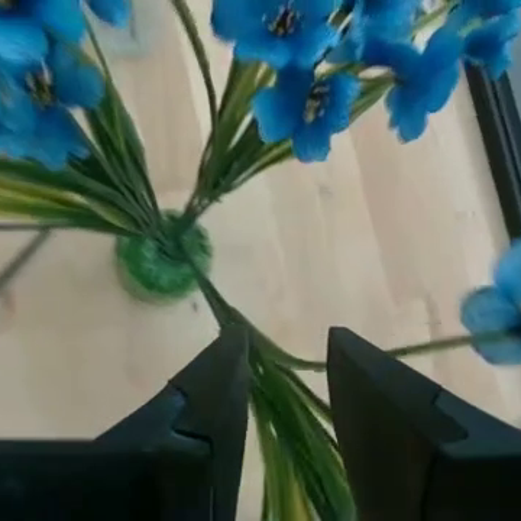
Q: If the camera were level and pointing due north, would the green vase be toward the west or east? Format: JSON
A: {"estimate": "west"}
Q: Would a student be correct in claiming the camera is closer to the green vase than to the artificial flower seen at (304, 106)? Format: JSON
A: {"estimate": "no"}
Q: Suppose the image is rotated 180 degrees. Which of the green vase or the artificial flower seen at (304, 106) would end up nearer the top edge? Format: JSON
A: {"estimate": "the green vase"}
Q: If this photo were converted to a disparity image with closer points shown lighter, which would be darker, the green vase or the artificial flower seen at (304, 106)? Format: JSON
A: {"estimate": "the green vase"}
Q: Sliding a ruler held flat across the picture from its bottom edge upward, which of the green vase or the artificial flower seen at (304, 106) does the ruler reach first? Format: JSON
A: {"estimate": "the green vase"}
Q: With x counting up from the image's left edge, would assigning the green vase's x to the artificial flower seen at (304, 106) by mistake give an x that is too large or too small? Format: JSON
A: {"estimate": "too small"}
